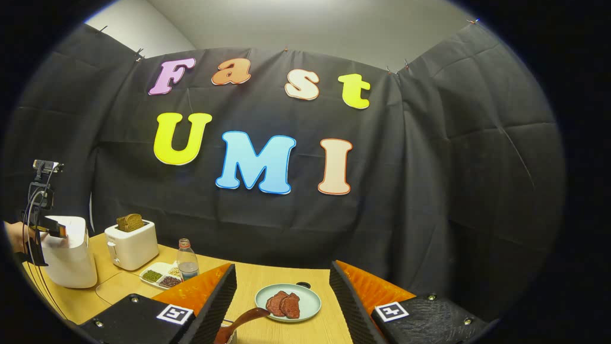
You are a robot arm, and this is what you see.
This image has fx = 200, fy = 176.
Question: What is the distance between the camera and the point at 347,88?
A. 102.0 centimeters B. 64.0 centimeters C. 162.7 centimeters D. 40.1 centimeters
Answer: A

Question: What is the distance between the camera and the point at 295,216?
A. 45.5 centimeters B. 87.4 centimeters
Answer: B

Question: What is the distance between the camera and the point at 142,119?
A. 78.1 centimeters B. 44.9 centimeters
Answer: A

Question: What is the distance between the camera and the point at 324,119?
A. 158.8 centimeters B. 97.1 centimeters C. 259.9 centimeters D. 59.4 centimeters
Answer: B

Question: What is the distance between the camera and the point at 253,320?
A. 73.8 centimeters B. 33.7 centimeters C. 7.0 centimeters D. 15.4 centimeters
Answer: B

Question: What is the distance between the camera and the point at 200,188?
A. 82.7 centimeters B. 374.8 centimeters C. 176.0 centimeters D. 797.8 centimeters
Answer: A

